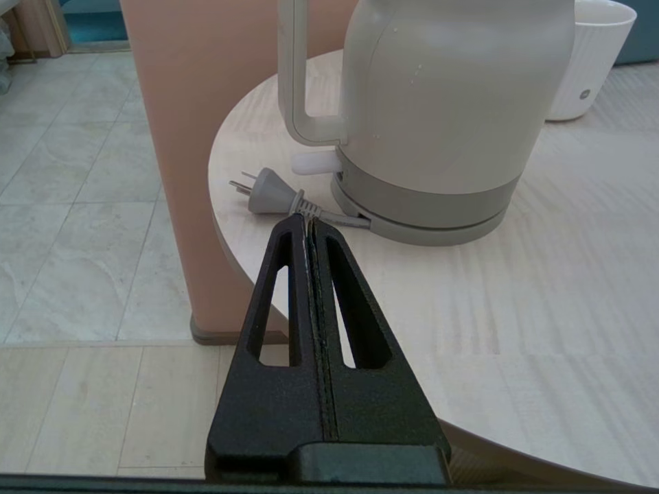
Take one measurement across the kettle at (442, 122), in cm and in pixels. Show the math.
Actual size ≈ 16.5 cm
Endpoints: (285, 122), (543, 122)
Apparent size = 543 − 285 = 258 px
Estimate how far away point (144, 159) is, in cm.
176.0
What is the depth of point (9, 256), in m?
1.391
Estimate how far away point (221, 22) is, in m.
0.636
